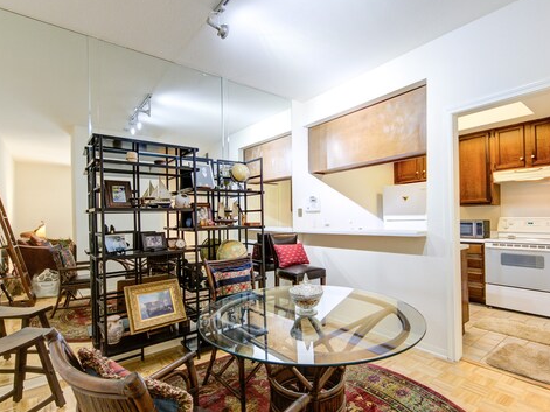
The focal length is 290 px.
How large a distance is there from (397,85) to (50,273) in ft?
15.1

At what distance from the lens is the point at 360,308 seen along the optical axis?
1953 millimetres

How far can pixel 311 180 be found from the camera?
13.1 feet

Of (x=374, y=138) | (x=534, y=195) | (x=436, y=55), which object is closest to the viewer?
(x=436, y=55)

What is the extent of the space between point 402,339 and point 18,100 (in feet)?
12.6

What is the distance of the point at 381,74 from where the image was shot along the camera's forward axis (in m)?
3.07

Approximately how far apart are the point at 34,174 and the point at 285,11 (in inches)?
122

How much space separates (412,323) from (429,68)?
7.54 feet

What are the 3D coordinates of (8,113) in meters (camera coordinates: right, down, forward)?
(-2.70, -0.93, 2.98)

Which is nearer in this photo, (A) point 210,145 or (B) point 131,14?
(B) point 131,14

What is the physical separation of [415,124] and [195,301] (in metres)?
2.79

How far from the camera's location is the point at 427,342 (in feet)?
8.62

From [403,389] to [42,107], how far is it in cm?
405

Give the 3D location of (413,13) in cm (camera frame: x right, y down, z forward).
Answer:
(108, -149, 230)

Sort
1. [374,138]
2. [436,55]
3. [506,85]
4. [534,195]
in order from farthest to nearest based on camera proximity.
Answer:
[534,195]
[374,138]
[436,55]
[506,85]

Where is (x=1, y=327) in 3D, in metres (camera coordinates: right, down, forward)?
(-2.00, 0.89, 2.11)

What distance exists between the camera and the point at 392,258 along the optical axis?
297 cm

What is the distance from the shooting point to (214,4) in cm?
218

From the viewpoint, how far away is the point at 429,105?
270 centimetres

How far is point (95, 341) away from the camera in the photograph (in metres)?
2.42

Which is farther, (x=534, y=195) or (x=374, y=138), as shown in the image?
(x=534, y=195)

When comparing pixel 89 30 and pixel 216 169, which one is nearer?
pixel 89 30

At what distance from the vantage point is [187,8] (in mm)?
2235
